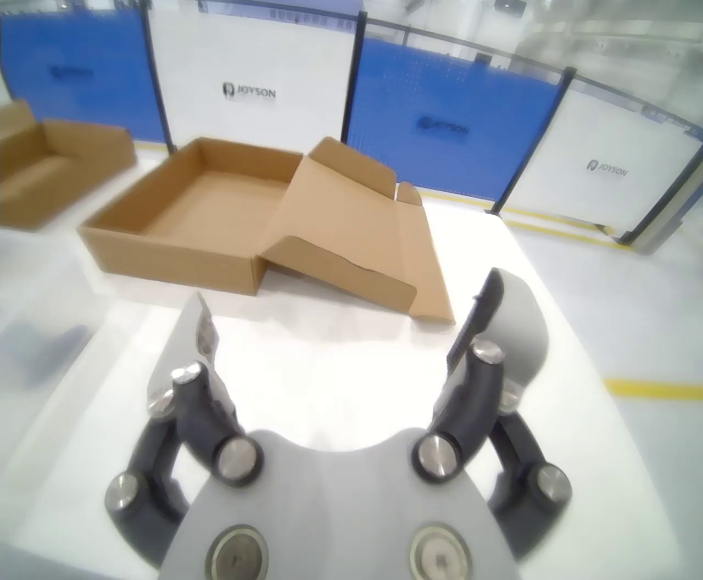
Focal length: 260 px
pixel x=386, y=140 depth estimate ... 214.3 cm.
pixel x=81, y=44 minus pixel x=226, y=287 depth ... 142.9 cm.
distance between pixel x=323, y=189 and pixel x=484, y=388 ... 43.1 cm.
